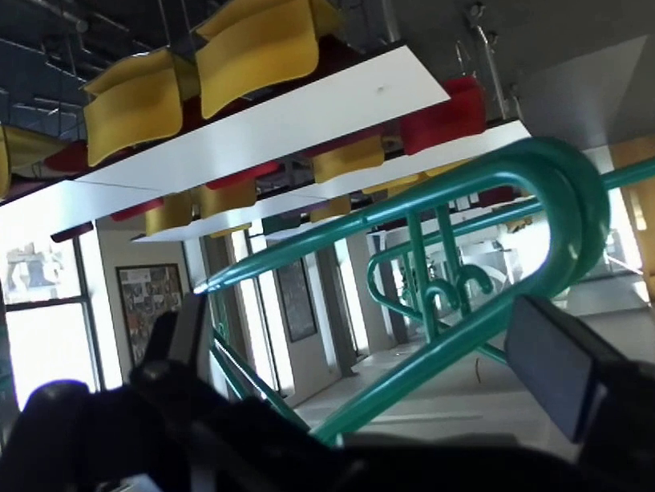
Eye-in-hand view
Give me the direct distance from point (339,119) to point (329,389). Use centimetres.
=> Close to 591.2 centimetres.
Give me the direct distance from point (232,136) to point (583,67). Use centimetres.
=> Close to 388.0 centimetres.
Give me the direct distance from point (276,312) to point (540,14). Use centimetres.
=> Close to 465.6 centimetres.
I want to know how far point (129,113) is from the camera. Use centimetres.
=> Somewhere near 196.5 centimetres.
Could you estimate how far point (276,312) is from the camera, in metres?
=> It's about 7.164 metres away.
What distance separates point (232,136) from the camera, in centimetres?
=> Close to 220.4 centimetres.
